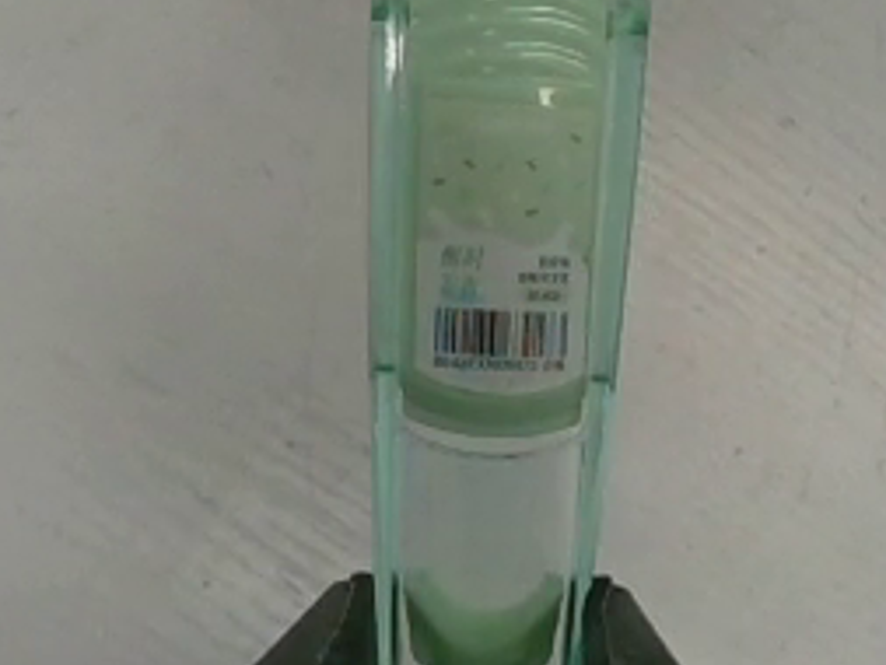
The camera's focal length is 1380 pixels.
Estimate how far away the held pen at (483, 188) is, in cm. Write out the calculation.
Physical size ≈ 2.6 cm
Edges: (369, 186), (632, 191)
Size in pixels = √((632 − 369)² + (191 − 186)²) = 263 px
Distance from the camera = focal length × physical size / size in pixels = 1380 × 2.6 / 263 = 13.6 cm
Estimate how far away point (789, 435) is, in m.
0.252
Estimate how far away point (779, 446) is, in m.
0.253
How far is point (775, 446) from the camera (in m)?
0.253
